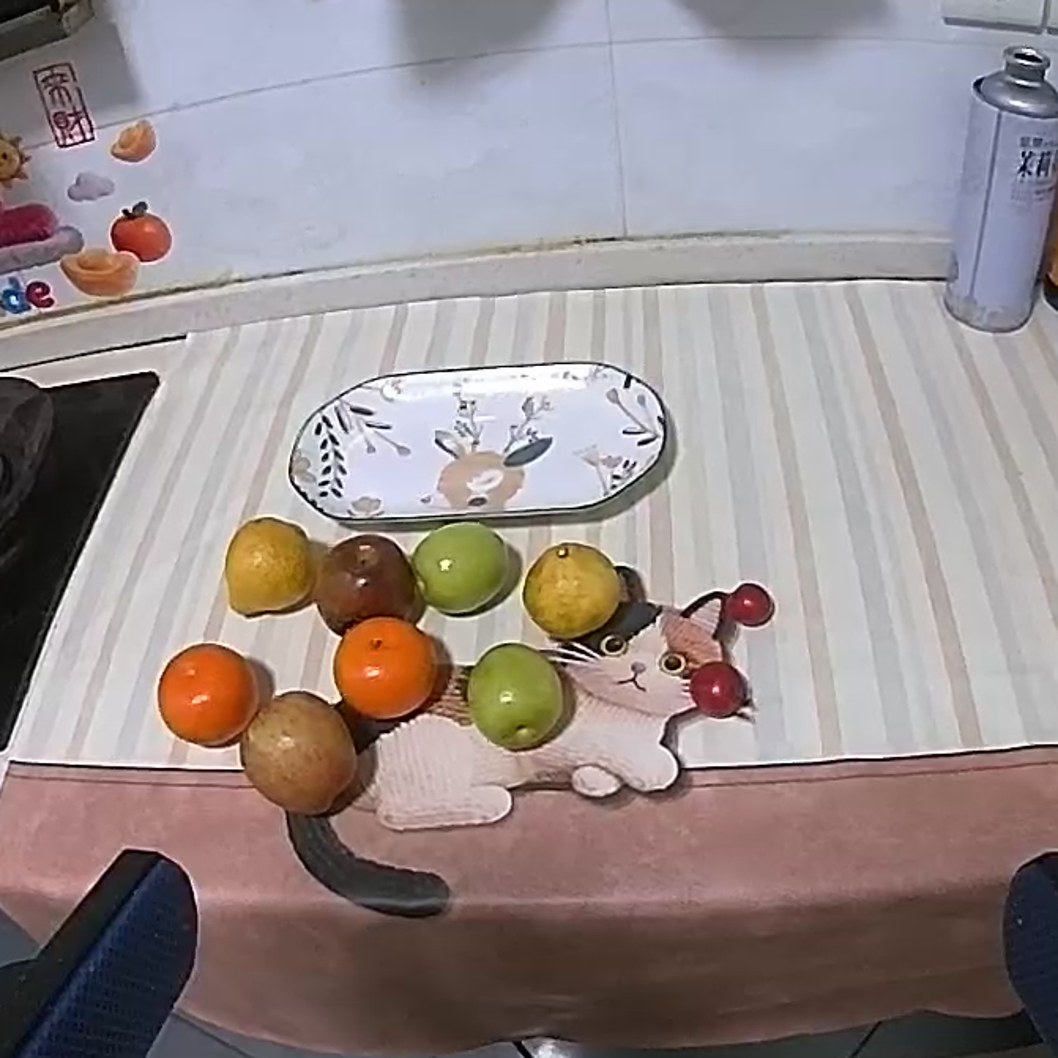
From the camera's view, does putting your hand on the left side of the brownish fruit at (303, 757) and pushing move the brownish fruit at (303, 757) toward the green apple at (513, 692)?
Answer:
Yes
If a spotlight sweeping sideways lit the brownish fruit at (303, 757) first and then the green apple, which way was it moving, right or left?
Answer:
Right
